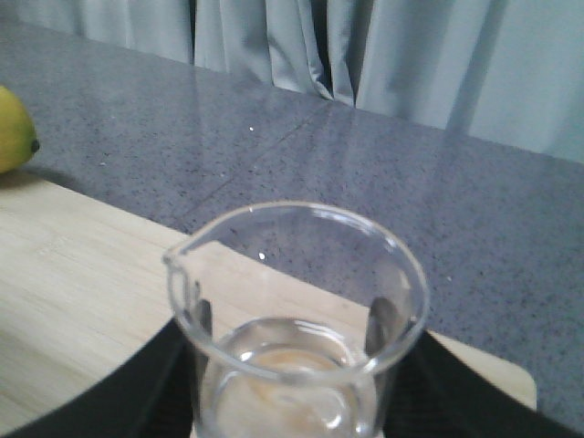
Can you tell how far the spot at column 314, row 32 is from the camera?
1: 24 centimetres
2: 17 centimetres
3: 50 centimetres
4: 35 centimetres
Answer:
3
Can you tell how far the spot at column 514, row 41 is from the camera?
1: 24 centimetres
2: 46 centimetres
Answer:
2
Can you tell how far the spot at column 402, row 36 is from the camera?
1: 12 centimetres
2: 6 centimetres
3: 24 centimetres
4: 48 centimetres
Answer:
4
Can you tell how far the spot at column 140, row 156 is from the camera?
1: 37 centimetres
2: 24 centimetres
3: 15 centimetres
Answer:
1
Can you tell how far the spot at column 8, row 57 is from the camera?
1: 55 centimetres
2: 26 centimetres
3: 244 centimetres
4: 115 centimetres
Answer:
1
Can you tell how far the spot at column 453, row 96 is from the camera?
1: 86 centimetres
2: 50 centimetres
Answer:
2
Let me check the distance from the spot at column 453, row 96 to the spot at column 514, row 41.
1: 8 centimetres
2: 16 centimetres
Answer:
1
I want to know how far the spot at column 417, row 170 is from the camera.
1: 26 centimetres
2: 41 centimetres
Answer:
2
